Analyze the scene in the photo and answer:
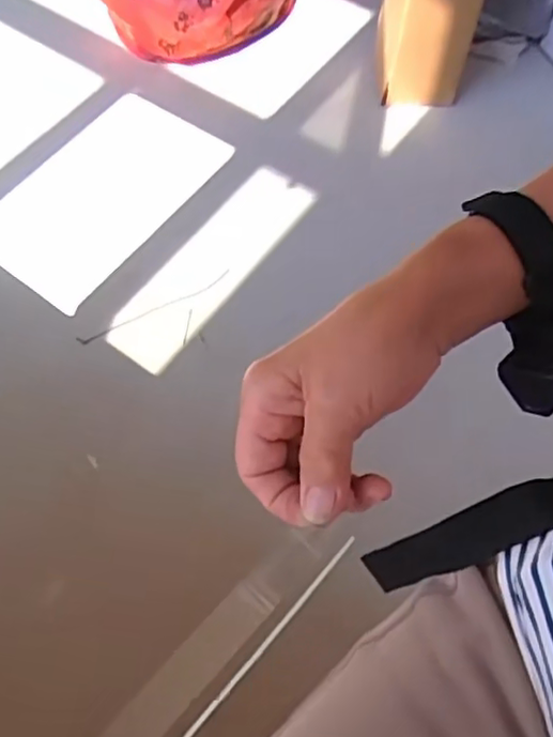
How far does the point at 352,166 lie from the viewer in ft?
4.154

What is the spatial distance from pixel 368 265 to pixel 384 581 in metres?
0.774

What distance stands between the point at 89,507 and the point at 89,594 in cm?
12.6

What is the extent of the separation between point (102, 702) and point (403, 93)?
3.913 ft

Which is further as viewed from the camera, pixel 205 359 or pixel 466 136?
pixel 466 136

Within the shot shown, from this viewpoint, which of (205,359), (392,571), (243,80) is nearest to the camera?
(392,571)

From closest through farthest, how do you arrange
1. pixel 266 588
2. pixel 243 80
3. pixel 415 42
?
pixel 266 588 < pixel 415 42 < pixel 243 80

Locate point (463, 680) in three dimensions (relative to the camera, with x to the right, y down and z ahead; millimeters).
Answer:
(108, 181, 395)

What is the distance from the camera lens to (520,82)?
127.9 centimetres

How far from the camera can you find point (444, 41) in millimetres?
1236

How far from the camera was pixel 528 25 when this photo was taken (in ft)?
4.333

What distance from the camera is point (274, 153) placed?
1279mm

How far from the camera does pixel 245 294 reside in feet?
3.651

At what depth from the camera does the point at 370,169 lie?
1248 mm

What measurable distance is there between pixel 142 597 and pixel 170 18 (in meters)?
1.061

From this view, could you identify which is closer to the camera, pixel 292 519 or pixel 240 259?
pixel 292 519

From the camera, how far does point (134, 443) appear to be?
1039mm

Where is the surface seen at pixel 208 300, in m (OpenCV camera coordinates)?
(-0.114, -0.114, 1.110)

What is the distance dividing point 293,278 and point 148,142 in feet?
1.692

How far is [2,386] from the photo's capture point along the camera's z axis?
1067mm

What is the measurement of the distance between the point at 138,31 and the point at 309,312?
0.707m

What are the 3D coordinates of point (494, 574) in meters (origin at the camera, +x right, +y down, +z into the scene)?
(0.138, 0.130, 0.429)
